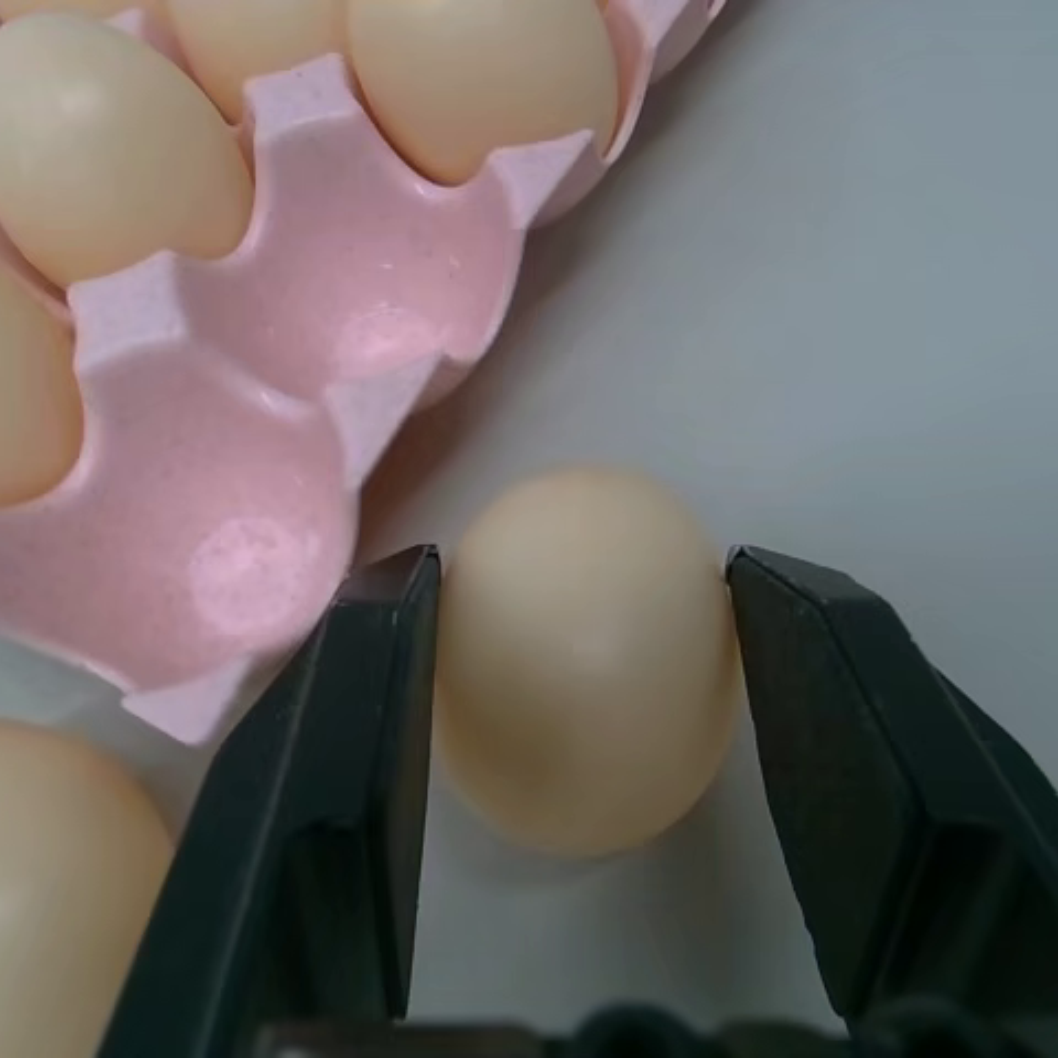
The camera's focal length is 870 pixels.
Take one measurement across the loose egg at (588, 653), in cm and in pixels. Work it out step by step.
Actual size ≈ 4.6 cm
Endpoints: (588, 468), (588, 856)
Size in pixels = 856 − 468 = 388 px
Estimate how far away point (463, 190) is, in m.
0.136
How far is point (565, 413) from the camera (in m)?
0.147
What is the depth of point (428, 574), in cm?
9.7
